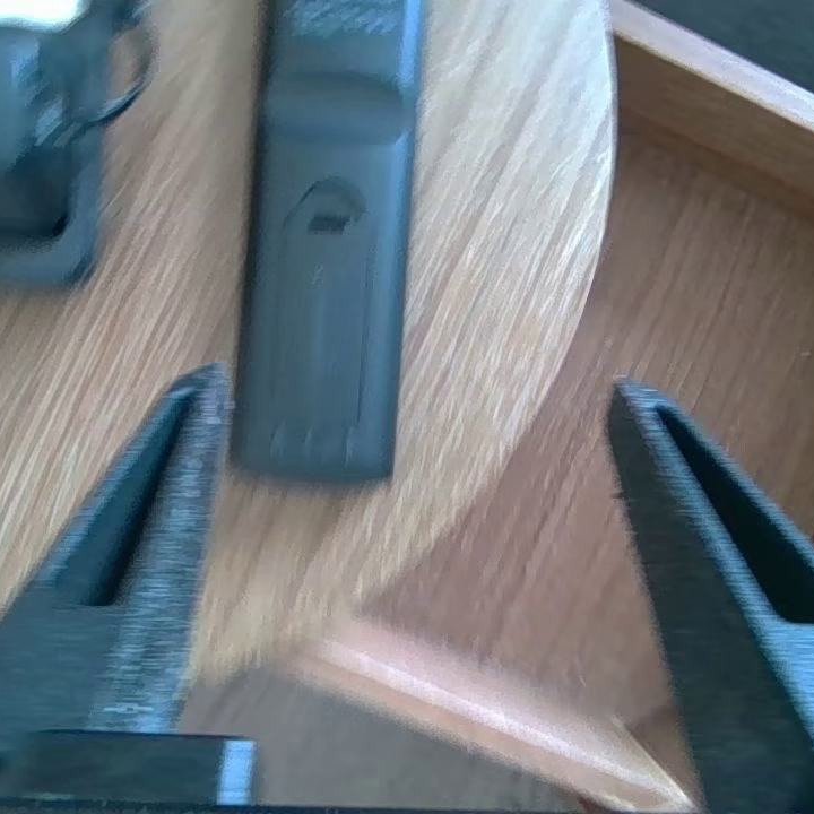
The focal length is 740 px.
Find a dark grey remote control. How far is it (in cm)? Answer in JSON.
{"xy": [317, 408], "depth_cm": 20.9}
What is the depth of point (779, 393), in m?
0.335
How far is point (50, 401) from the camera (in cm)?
22.8
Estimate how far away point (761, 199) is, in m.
0.335
